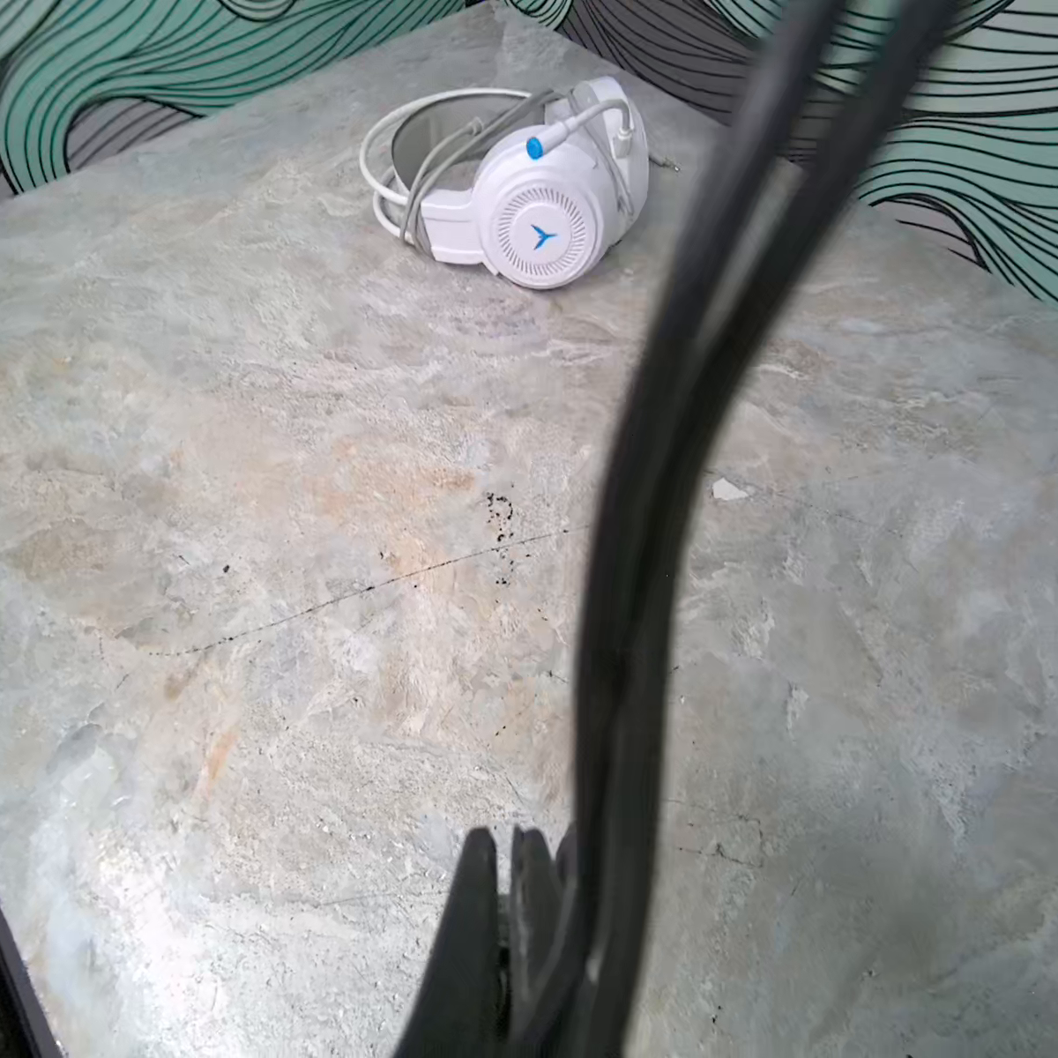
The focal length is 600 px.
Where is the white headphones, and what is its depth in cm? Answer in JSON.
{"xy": [557, 192], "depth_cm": 37.1}
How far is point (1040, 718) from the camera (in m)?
0.301
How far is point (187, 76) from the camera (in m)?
0.567
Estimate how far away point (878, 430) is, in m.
0.389
